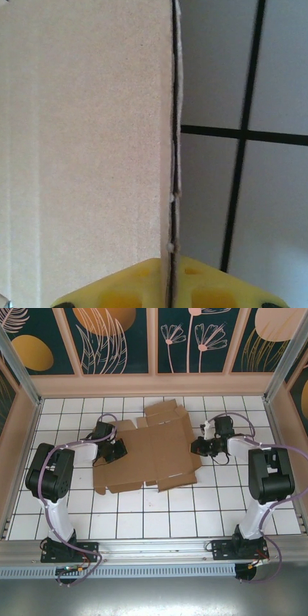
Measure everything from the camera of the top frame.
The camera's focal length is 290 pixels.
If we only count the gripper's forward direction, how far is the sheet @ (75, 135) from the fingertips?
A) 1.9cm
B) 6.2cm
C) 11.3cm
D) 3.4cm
C
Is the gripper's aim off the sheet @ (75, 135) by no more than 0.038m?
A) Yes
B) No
B
